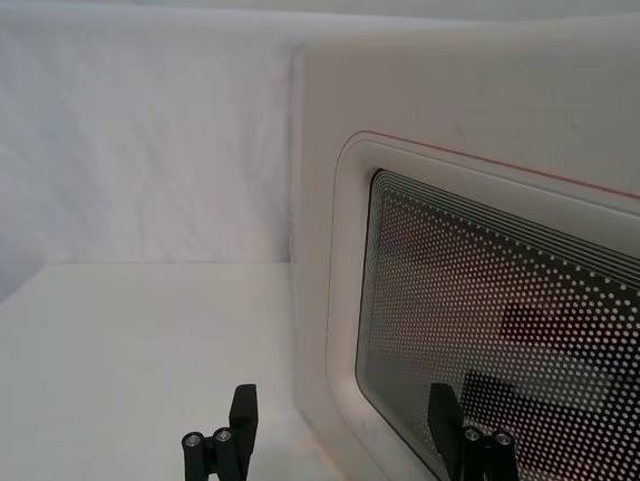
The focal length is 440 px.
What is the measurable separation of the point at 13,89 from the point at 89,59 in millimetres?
88

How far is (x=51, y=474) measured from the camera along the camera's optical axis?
0.922ft

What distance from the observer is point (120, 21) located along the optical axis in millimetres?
454

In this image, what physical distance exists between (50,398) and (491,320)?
33.6 centimetres

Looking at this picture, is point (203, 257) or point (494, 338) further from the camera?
point (203, 257)

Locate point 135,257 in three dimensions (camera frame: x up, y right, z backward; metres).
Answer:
(-0.021, -0.233, -0.557)

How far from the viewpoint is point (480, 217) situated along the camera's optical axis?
0.537 feet

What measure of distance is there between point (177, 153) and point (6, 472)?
0.346m

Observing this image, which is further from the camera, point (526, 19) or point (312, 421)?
point (526, 19)

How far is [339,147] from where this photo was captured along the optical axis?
22.3 cm

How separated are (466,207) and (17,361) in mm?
395

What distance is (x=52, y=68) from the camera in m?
0.464

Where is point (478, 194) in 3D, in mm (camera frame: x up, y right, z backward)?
(16, 57, -158)

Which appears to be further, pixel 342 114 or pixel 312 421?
pixel 312 421

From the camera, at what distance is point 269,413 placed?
0.337 m

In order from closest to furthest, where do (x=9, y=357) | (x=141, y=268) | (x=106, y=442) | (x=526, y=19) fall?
(x=106, y=442), (x=9, y=357), (x=141, y=268), (x=526, y=19)

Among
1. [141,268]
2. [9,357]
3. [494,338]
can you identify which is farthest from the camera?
[141,268]

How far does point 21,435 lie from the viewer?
305mm

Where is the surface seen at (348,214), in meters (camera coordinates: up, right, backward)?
(0.013, 0.015, -0.232)

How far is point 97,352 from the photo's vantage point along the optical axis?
39.3cm

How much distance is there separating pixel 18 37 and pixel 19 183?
0.157 m

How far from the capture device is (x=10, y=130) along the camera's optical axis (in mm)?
482

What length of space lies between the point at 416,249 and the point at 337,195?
0.054 meters
